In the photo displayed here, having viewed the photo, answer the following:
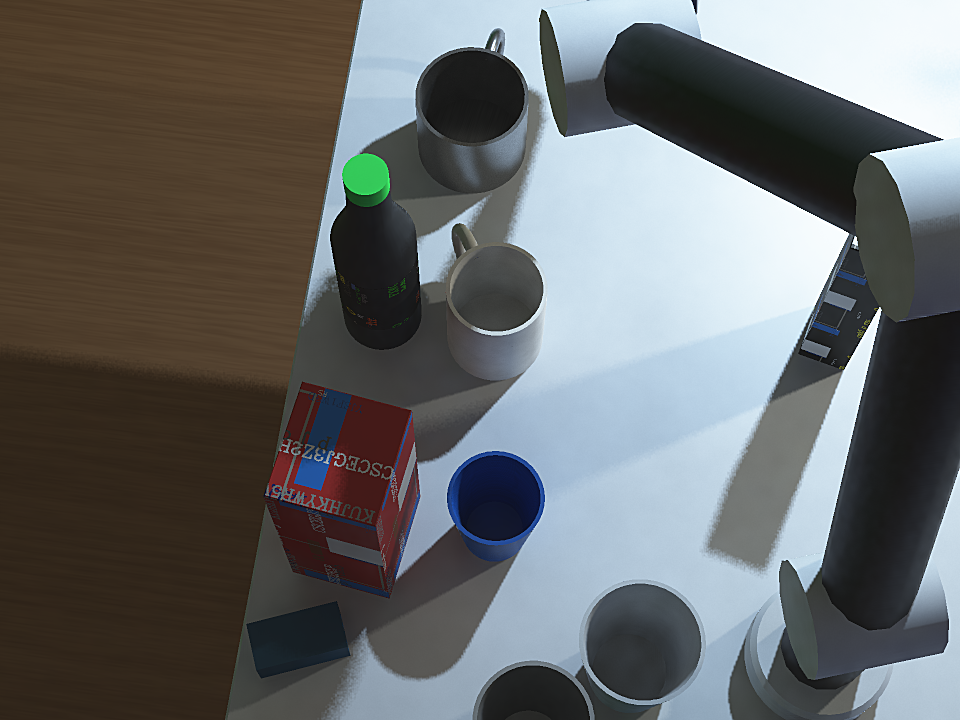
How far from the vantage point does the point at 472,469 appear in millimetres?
1196

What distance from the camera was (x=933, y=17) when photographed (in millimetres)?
1414

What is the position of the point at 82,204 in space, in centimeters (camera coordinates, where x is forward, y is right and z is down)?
(234.4, -54.5, -21.3)

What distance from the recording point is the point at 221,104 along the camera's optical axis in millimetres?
2402

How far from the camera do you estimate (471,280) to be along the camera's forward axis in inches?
50.44

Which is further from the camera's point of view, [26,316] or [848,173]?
[26,316]

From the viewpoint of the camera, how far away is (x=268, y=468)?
220.8 centimetres

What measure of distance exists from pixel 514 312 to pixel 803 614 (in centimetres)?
36.8

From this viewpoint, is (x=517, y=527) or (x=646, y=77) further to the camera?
(x=517, y=527)

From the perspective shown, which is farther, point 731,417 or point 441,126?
point 441,126

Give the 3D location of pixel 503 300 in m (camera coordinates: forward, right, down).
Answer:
(1.315, 0.018, -0.046)

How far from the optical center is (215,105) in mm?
2401

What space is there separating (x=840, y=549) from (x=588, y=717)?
0.217 metres

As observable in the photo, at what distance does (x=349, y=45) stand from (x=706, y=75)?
1.590 m

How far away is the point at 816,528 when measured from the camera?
1255 mm

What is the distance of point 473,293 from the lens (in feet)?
4.285

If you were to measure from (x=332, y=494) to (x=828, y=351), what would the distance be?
424 millimetres
